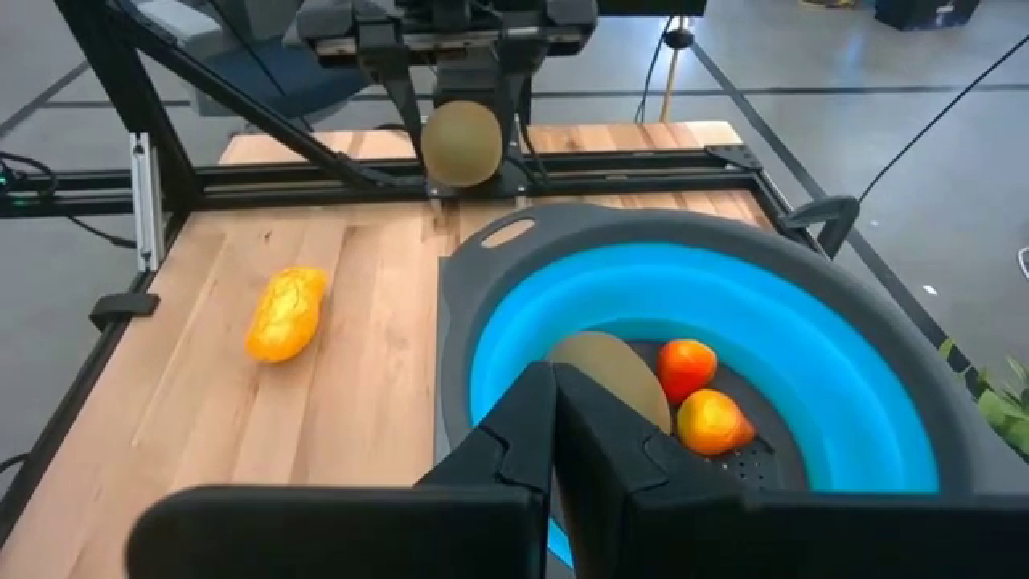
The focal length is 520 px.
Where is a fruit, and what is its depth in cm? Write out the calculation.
Pixel: (713, 425)
Edge pixels: (690, 397), (729, 450)
Span in the image = sqrt((729 - 690)^2 + (450 - 397)^2) = 66 px
Real span: about 3.1 cm
Distance = focal length * real span / span in the image = 520 * 3.1 / 66 = 24.4 cm
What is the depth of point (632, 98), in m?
2.728
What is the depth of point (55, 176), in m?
0.654
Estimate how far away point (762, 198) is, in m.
0.663
